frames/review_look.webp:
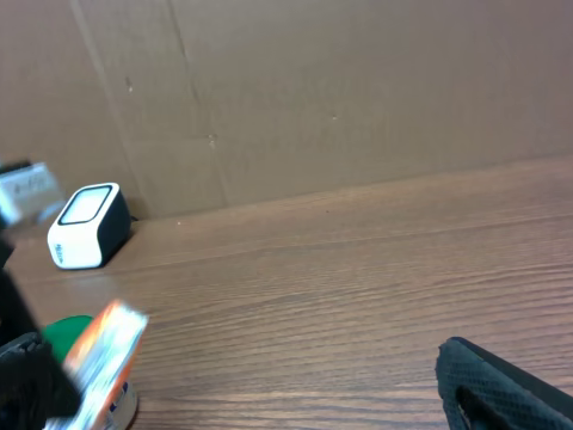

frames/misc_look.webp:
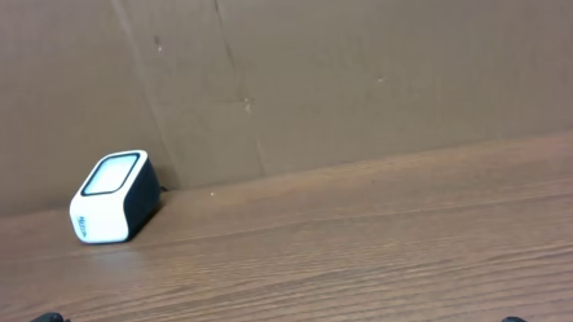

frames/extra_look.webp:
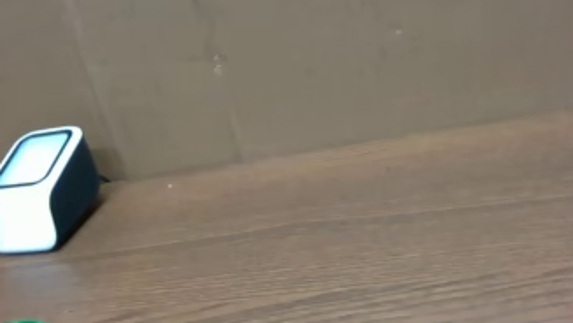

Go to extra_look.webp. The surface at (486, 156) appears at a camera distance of 21 inches.
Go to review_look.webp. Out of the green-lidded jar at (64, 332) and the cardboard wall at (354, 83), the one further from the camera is the cardboard wall.
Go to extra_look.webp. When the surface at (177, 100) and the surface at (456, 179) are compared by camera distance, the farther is the surface at (177, 100).
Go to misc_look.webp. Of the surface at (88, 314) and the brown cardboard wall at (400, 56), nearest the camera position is the surface at (88, 314).
